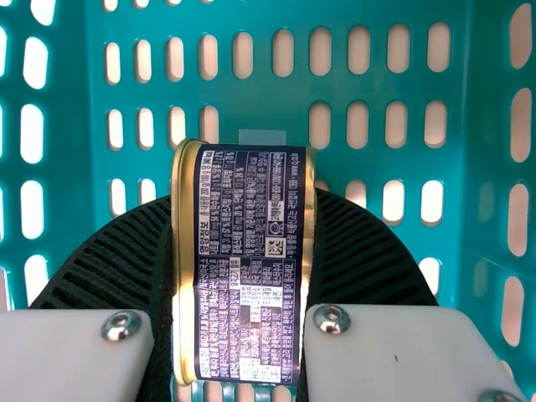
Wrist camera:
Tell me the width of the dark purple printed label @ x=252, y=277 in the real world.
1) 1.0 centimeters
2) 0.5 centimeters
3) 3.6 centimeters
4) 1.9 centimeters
3
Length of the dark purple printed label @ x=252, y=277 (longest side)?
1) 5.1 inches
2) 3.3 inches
2
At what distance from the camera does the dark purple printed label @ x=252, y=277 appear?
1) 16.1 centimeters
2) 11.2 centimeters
2
